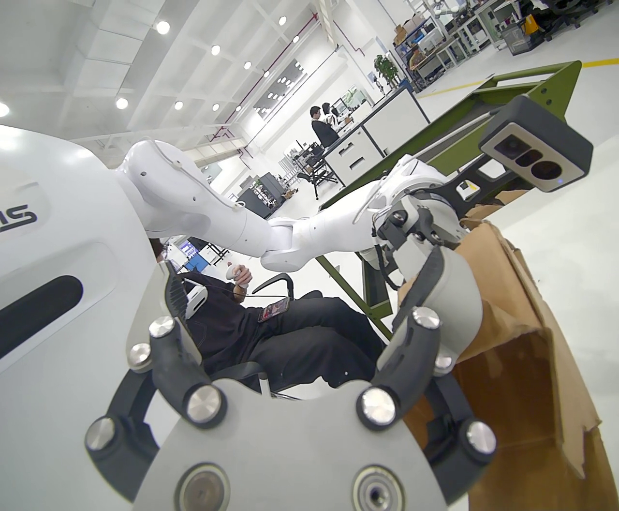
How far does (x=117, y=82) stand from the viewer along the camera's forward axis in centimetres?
375.7

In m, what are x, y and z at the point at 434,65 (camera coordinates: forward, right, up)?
(4.285, 2.779, 3.655)

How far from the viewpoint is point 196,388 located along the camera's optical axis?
0.06 m

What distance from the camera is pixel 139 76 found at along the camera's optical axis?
3944 millimetres

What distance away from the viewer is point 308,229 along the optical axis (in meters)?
0.43

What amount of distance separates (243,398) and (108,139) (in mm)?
6023

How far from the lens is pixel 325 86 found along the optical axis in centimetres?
553.6

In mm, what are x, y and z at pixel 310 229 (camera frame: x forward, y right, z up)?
(424, 24, 35)

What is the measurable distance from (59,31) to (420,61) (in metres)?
5.87

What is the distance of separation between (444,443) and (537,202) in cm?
60.5

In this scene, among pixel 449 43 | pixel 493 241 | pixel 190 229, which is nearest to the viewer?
pixel 493 241

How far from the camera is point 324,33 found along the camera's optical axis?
529.0 cm

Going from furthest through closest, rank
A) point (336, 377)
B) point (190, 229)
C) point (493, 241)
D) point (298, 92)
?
point (298, 92) → point (336, 377) → point (190, 229) → point (493, 241)

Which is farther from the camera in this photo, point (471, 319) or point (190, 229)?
point (190, 229)

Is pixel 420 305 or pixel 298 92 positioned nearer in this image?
pixel 420 305

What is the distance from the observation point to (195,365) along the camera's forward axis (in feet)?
0.23

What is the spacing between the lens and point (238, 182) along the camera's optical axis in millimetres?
5820

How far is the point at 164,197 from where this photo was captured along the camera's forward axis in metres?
0.31

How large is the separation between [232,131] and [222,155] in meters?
0.80

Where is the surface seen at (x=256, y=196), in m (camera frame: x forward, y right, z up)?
(4.883, -0.838, 1.082)

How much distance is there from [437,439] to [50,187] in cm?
24.6

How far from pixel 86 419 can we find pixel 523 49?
4.91 metres
